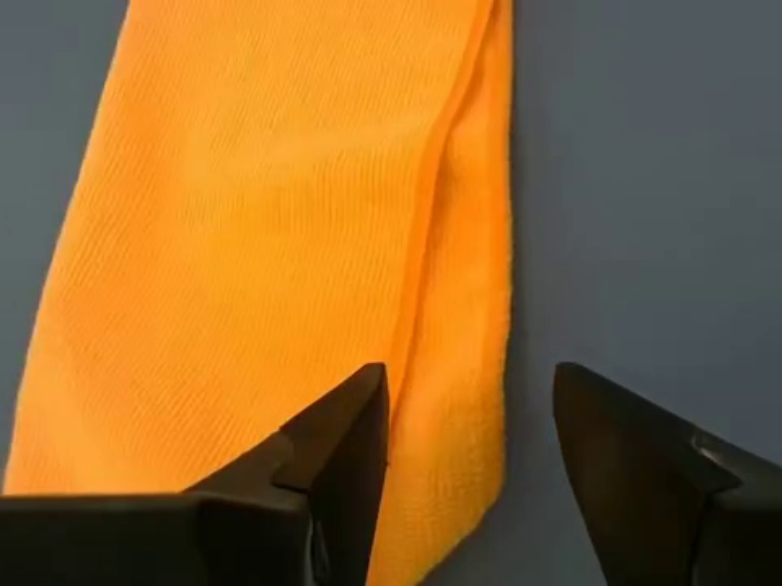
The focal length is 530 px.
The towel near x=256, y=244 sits 8.5 centimetres from the gripper's fingertips.
